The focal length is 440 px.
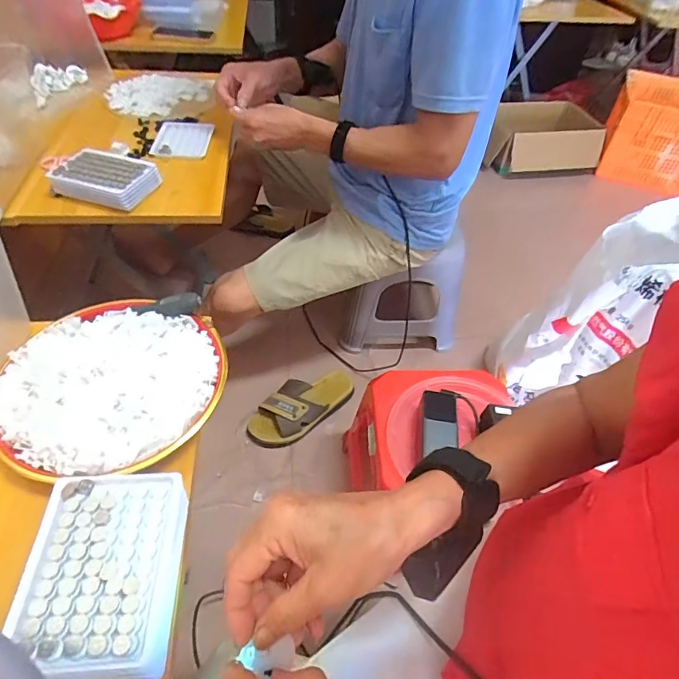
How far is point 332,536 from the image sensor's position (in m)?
0.245

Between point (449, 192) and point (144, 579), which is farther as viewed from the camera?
point (449, 192)

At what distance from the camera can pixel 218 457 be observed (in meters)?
0.950

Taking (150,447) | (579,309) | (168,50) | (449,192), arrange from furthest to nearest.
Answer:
(168,50), (449,192), (579,309), (150,447)

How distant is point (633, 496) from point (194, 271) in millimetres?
1293

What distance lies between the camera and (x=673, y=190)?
1814mm

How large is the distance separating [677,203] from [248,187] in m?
1.009

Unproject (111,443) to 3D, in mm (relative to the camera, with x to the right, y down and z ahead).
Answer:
(-210, 96, 409)

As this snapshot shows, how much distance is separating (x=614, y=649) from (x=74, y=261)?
1124 mm

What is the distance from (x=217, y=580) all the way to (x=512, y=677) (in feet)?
2.131

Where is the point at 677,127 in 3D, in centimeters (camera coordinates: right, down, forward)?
(128.4, -80.6, 168.5)

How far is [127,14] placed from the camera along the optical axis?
1.107 meters

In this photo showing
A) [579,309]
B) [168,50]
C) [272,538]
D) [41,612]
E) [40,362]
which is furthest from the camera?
[168,50]

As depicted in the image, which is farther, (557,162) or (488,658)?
(557,162)

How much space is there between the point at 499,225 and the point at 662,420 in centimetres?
169.2

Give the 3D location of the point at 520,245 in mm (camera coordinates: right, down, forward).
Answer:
(744, -387, 1822)

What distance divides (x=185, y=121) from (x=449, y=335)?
789mm

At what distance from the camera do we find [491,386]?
2.594ft

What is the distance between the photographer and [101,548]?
0.327m

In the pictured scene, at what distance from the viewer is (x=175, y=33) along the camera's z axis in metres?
1.131

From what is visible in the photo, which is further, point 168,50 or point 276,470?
point 168,50

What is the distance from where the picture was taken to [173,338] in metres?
0.486

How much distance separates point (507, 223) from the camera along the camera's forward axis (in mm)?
1784
